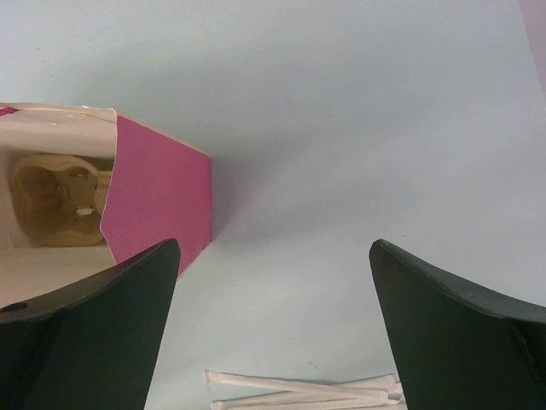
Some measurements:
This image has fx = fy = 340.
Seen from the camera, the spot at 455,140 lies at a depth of 435mm.
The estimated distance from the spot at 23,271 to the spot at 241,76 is 352mm.
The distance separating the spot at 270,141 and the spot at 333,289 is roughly 207mm.
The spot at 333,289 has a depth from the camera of 434mm.
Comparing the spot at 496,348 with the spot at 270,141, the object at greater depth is the spot at 270,141.
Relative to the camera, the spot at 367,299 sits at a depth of 436mm.
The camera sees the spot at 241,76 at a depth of 419mm.
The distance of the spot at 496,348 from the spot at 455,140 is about 433mm.
